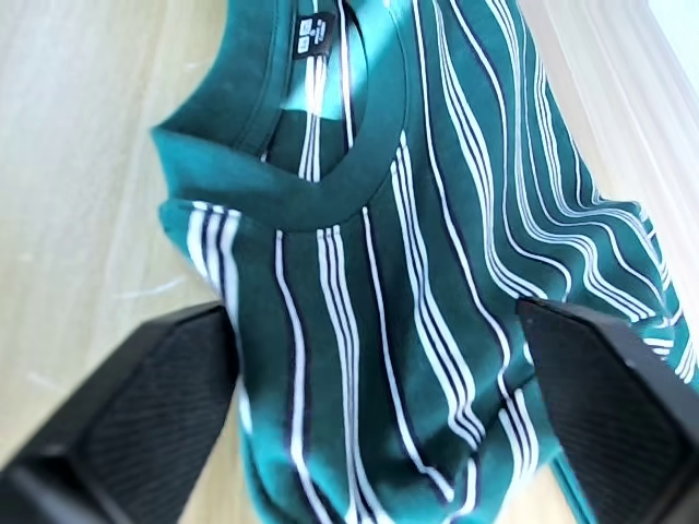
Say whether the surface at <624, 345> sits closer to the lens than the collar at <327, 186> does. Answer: Yes
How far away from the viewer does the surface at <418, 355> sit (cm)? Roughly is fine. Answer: The depth is 11 cm.
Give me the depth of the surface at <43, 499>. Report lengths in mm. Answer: The surface at <43, 499> sits about 47 mm away.
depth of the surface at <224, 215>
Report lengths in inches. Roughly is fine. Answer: It's roughly 4 in from the lens.
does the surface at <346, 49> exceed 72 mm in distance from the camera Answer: Yes
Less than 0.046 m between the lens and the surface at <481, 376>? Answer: No
